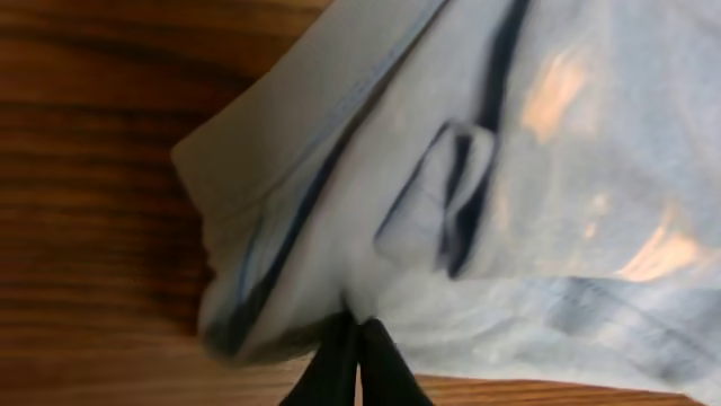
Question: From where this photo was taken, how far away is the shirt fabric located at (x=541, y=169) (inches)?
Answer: 3.9 inches

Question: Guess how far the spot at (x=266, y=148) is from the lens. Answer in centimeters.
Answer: 8.2 centimeters

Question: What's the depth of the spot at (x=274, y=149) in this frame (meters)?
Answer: 0.083 meters

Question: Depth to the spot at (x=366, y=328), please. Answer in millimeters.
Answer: 83 millimeters

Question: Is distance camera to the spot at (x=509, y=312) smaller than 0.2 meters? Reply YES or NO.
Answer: YES

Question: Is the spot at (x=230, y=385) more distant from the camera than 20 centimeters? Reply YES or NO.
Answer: NO

